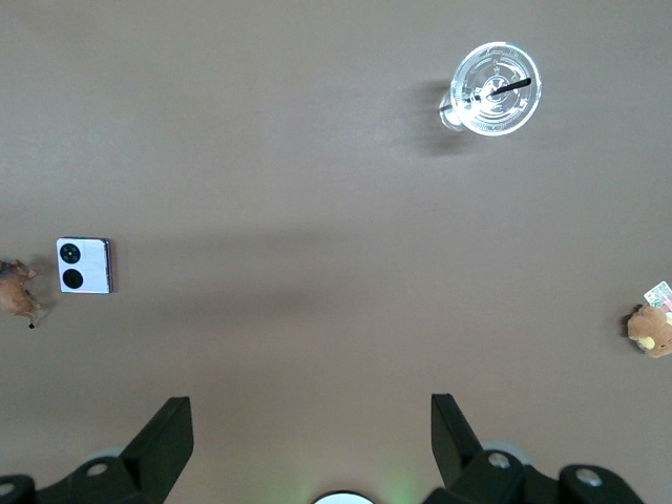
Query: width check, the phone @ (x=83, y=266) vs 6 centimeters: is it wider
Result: yes
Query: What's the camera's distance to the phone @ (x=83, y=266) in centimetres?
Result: 61.5 centimeters
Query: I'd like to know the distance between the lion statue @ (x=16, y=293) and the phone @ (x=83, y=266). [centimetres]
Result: 10.9 centimeters
